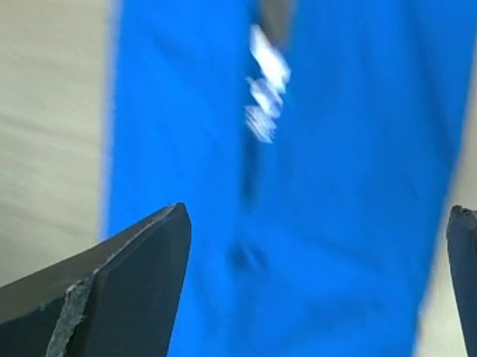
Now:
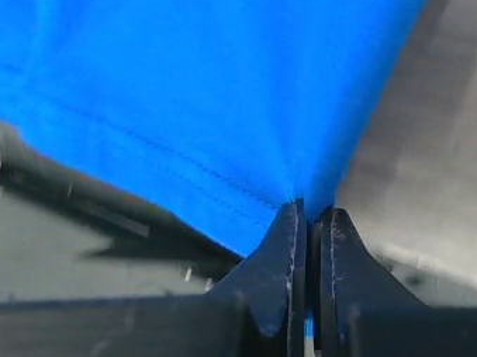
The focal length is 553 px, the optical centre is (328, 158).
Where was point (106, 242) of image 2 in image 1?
out of view
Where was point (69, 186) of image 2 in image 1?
out of view
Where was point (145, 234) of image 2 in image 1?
out of view
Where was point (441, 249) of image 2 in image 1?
out of view
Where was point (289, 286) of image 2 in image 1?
on the gripper
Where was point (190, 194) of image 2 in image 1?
out of view
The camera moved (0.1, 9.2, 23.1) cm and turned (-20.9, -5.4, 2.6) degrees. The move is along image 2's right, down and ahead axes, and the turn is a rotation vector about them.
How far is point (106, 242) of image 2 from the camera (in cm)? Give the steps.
Match in image 1: out of view, so can't triangulate
Depth ~ 22.7 cm
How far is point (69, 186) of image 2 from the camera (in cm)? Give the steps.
Match in image 1: out of view, so can't triangulate
Depth ~ 24.2 cm
